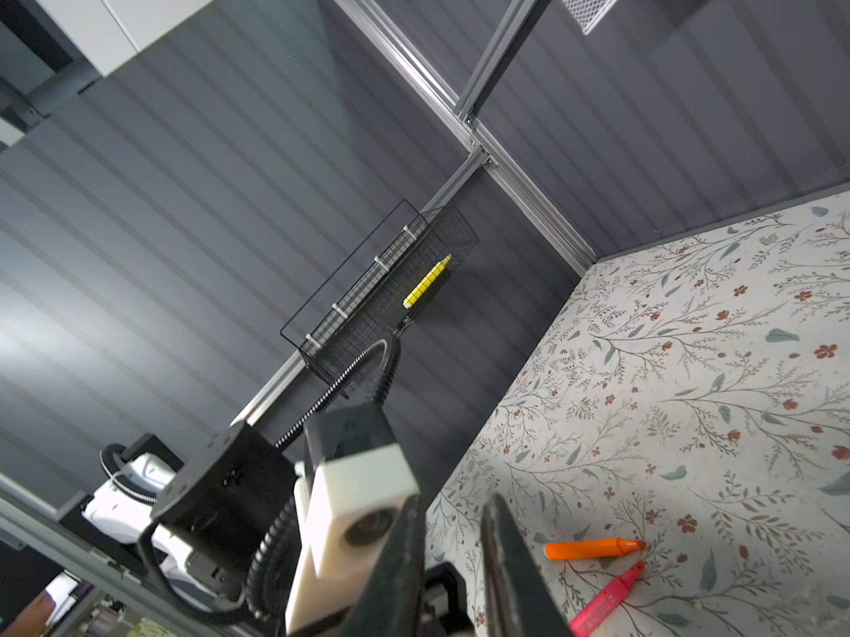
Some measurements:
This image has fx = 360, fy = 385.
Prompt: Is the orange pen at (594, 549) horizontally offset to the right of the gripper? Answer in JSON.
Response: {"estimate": true}

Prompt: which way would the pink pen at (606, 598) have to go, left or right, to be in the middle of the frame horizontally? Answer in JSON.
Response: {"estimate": "left"}

